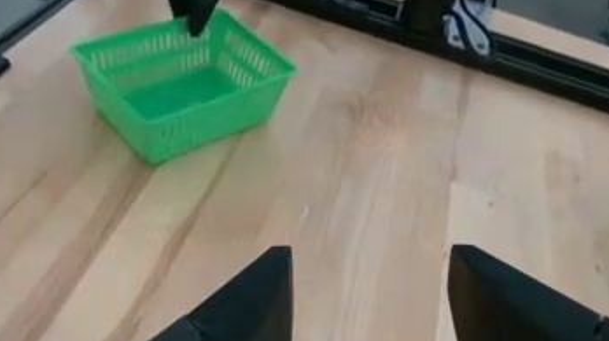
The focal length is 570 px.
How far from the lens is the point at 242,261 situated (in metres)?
0.40

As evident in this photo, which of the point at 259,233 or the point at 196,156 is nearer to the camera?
the point at 259,233

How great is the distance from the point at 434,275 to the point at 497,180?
0.472 ft

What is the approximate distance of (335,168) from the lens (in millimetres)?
487

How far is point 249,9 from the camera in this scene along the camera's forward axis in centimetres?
65.1

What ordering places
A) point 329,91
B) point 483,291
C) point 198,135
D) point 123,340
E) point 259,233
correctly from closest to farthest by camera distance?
point 483,291, point 123,340, point 259,233, point 198,135, point 329,91

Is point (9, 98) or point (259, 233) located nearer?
point (259, 233)

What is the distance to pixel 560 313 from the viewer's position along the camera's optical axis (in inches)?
2.96

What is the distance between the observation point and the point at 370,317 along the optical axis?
385mm

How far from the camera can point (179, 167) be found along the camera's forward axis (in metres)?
0.45

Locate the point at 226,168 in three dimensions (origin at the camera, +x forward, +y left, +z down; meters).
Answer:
(0.460, 0.062, -0.001)

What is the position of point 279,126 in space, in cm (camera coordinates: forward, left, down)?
(51.1, 2.2, -3.9)

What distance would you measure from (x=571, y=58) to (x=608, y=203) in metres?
0.23

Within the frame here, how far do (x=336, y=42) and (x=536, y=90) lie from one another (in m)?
0.24

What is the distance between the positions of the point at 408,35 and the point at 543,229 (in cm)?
28.3

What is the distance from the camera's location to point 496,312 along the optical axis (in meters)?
0.08

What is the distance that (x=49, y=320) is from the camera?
0.34m

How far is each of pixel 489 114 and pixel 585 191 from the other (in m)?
0.12

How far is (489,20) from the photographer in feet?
2.26

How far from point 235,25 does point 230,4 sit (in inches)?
5.90

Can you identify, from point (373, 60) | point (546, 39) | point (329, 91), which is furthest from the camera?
point (546, 39)

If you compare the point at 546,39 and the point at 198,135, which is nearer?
the point at 198,135

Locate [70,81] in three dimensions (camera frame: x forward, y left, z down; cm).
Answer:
(49.9, 20.3, -7.8)
